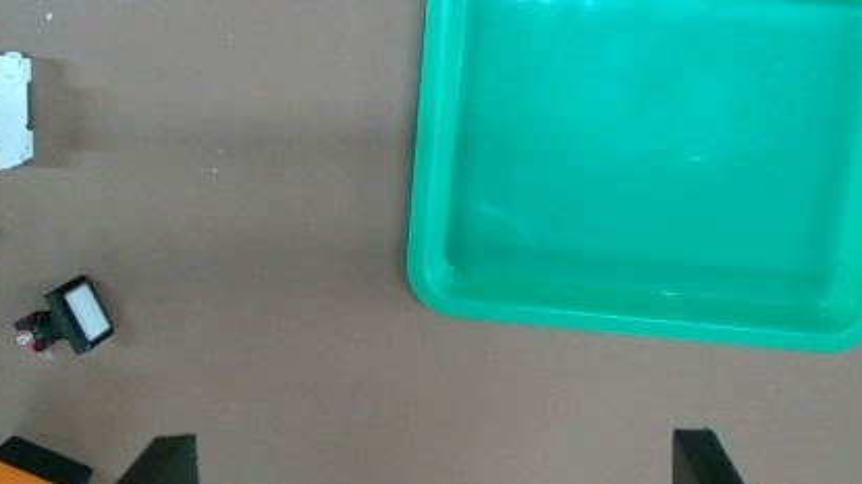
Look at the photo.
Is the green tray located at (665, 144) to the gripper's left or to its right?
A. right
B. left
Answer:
A
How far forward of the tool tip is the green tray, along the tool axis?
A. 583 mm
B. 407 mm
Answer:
B
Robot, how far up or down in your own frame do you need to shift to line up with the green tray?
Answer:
19 mm up.
